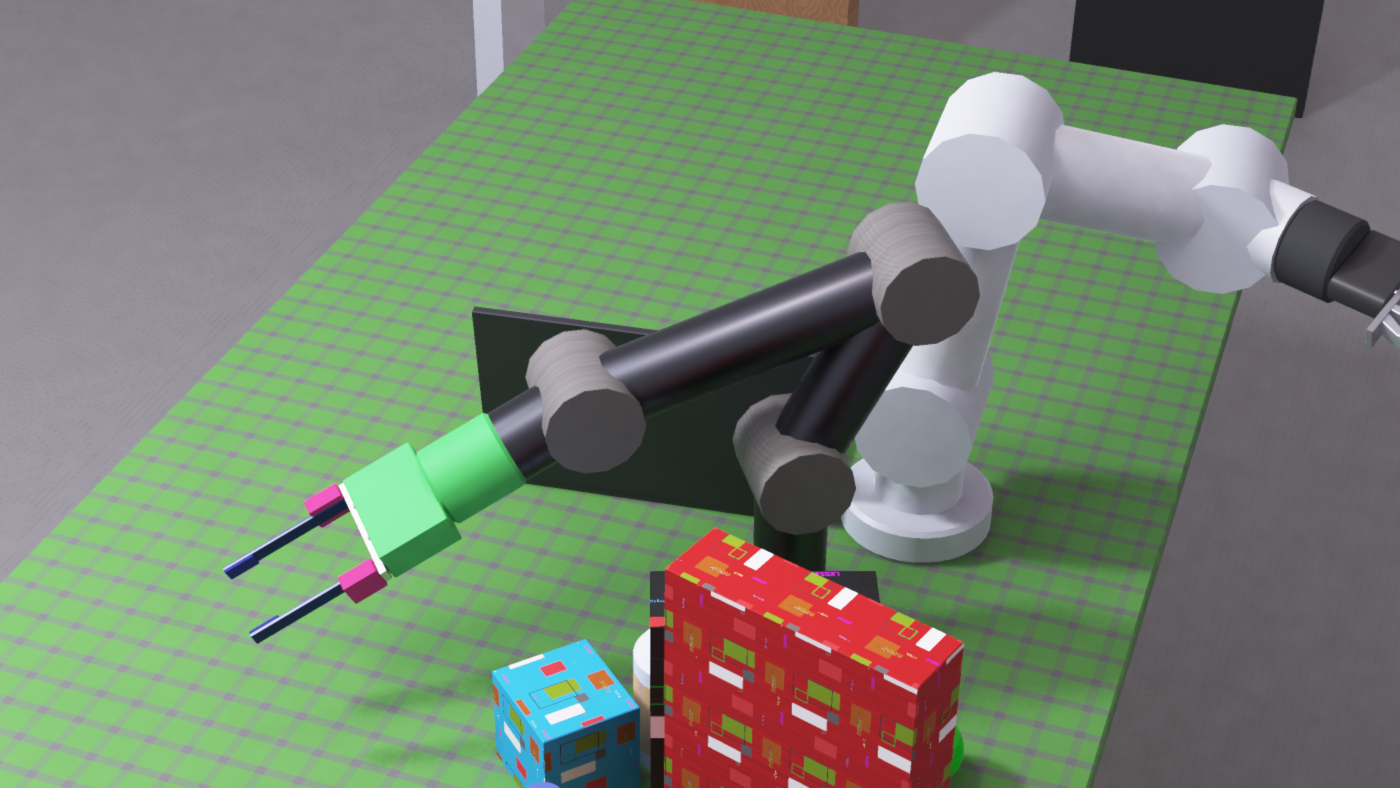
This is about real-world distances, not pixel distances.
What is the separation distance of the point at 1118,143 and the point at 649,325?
619 millimetres

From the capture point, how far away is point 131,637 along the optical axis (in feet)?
6.12

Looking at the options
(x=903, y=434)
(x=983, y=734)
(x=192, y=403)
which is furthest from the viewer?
(x=192, y=403)

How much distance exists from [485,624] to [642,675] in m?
0.24

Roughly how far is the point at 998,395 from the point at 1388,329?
48.1 cm

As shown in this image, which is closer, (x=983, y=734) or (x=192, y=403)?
(x=983, y=734)

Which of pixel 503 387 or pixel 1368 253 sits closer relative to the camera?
pixel 1368 253

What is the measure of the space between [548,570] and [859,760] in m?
0.58

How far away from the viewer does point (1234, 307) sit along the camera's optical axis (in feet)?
7.61

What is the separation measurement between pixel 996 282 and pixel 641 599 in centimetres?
40.7

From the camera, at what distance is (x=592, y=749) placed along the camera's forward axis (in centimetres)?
166.9

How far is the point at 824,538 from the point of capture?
1.81m

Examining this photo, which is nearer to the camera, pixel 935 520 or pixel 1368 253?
pixel 1368 253

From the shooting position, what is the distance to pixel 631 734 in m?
1.68

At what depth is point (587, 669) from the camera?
170.6 centimetres

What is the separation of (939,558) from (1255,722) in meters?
1.24

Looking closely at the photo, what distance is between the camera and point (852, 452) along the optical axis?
2094 mm

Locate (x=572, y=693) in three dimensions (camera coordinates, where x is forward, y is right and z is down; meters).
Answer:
(1.683, -0.096, 0.226)

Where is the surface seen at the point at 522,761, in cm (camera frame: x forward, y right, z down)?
(169.7, -13.5, 28.0)

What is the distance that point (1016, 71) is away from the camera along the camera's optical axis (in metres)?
2.77

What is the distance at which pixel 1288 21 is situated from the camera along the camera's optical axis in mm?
4402

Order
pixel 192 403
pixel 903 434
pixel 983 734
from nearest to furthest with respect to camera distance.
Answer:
pixel 983 734, pixel 903 434, pixel 192 403

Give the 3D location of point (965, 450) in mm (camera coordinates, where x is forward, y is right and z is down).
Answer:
(1885, 225, 48)
